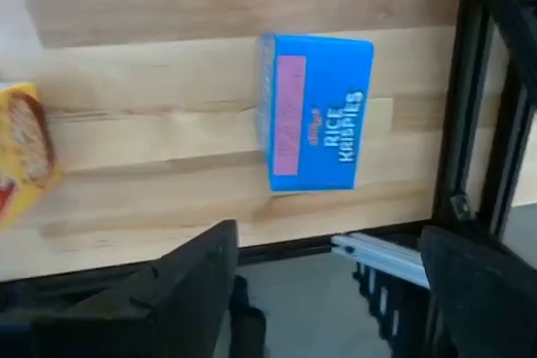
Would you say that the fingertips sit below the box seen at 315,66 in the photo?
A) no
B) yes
B)
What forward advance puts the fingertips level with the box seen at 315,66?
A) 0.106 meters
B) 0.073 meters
B)
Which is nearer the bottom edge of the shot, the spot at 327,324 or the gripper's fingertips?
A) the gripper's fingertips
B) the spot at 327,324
B)
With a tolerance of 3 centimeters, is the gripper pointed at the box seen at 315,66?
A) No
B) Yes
A)
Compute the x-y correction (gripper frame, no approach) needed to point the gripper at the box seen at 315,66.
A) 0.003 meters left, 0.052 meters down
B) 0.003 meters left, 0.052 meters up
B)
